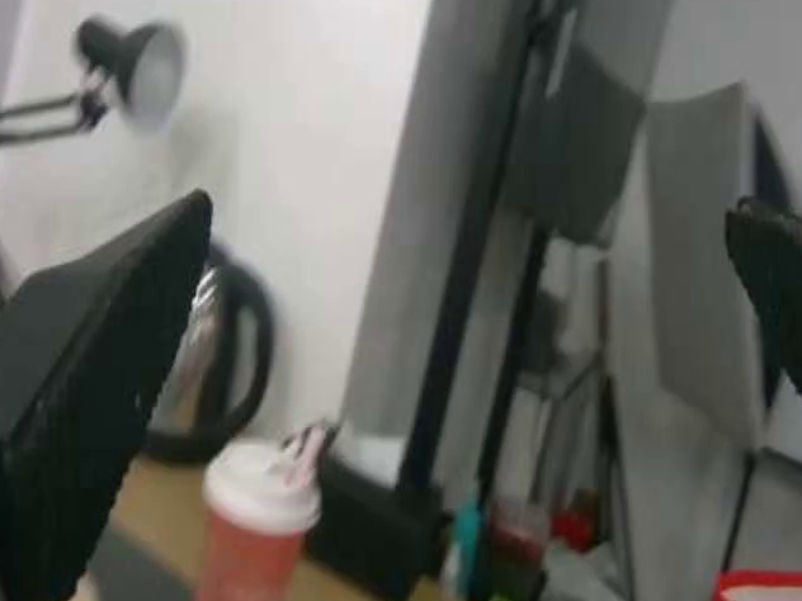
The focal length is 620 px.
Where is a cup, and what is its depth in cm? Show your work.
Location: (260, 497)
Opposite edges: (205, 531), (304, 539)
Size in pixels = √((304 − 205)² + (539 − 531)²) = 99 px
Physical size ≈ 7.3 cm
Depth = focal length × physical size ÷ size in pixels = 620 × 7.3 ÷ 99 = 45.7 cm
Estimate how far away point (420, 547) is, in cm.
76.1
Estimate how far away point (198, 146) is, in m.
1.033
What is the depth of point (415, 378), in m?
1.091
